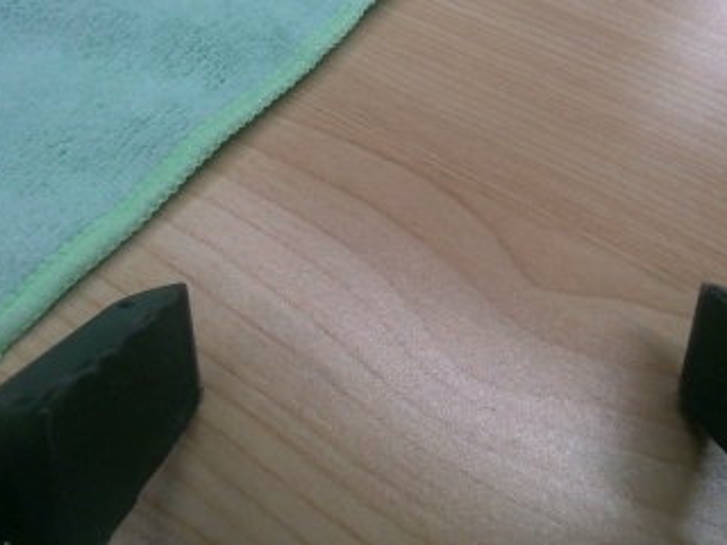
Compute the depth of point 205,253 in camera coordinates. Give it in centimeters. Approximately 11.2cm
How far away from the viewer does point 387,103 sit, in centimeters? Approximately 12.9cm
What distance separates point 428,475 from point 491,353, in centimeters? Approximately 2.7cm
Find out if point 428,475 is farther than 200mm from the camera No
